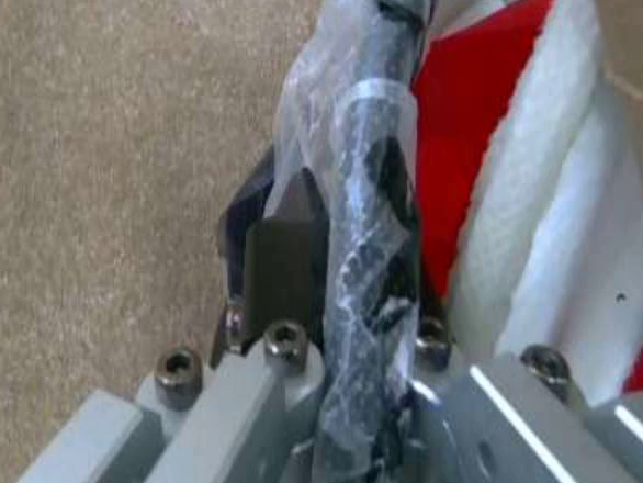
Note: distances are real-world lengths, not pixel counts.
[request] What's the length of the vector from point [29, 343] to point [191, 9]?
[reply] 219 mm
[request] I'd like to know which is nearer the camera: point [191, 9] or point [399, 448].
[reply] Point [399, 448]
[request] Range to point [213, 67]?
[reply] 405 mm
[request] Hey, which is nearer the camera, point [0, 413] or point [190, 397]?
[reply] Point [190, 397]
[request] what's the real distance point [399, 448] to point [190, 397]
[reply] 40 mm
